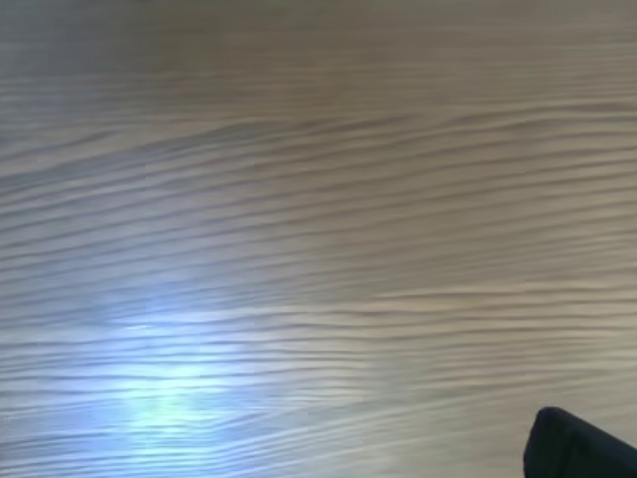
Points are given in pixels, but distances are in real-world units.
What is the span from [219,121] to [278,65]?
55 mm

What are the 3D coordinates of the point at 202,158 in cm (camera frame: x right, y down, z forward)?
(-7.7, -5.3, 36.3)

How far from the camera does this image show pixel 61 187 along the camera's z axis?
0.340 m

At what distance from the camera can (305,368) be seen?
38.0cm

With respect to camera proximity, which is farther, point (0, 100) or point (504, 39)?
point (504, 39)

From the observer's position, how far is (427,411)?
15.86 inches

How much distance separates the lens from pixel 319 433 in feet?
1.256

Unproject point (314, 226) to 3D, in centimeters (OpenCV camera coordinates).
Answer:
(-0.4, -0.8, 38.2)

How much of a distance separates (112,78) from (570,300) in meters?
0.359

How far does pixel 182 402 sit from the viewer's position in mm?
358

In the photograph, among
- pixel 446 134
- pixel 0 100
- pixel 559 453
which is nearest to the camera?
pixel 559 453

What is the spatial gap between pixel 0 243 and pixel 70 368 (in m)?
0.092

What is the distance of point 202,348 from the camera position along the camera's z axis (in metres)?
0.362

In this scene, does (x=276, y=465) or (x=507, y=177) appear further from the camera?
(x=507, y=177)

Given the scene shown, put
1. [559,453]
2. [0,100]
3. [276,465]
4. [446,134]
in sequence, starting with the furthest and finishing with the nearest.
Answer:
[446,134] → [276,465] → [0,100] → [559,453]

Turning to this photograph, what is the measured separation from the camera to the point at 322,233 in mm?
383

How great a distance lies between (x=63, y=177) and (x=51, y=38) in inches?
3.45

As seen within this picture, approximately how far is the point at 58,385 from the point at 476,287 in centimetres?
29.6

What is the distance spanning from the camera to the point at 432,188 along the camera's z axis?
1.324 feet

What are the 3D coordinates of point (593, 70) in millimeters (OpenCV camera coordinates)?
(198, -122, 434)

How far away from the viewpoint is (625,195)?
44.1 cm

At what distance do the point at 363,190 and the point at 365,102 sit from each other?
0.060 m
